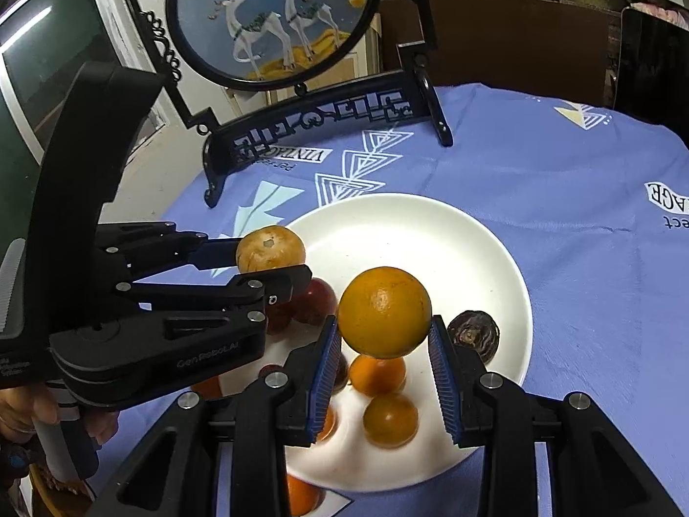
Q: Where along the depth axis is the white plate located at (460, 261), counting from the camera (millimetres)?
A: 255 mm.
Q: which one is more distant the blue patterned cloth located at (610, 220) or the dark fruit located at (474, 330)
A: The blue patterned cloth.
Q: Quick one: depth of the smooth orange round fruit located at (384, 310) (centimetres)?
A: 10.1 cm.
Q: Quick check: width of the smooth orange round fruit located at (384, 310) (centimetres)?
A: 3.4 cm.
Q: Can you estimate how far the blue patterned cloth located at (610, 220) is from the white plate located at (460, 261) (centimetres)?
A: 17.6 cm.
